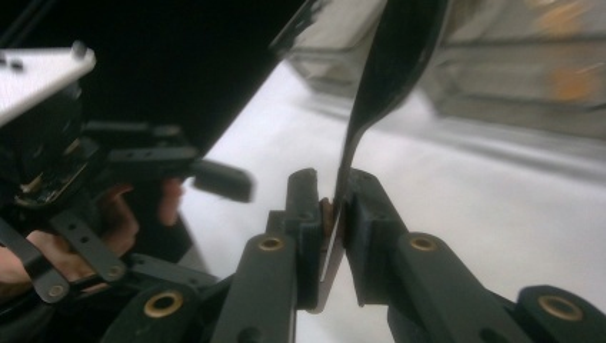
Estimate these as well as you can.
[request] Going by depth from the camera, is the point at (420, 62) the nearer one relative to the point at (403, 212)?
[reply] Yes.
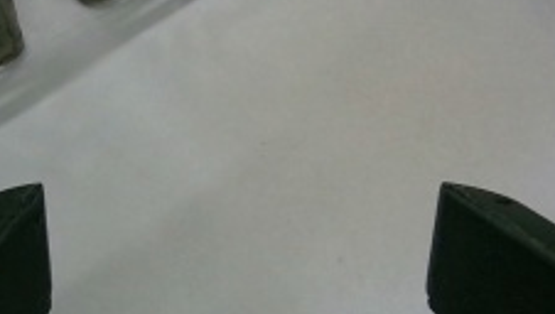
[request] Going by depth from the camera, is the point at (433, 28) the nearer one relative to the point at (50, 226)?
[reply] No.
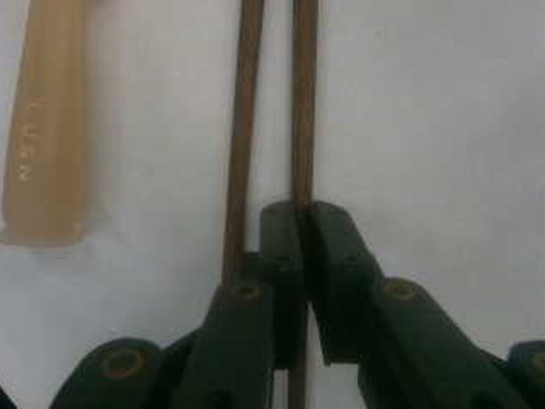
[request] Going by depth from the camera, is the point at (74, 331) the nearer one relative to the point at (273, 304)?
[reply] No.
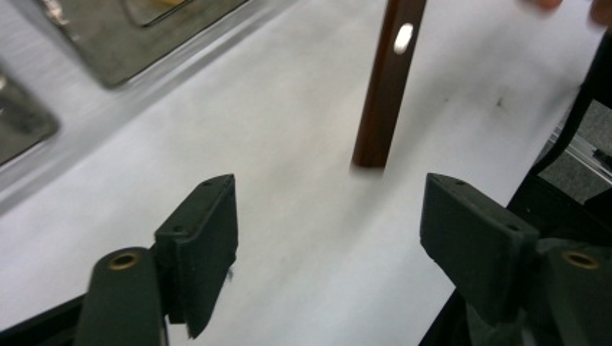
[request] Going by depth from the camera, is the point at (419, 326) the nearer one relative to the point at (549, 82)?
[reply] Yes.
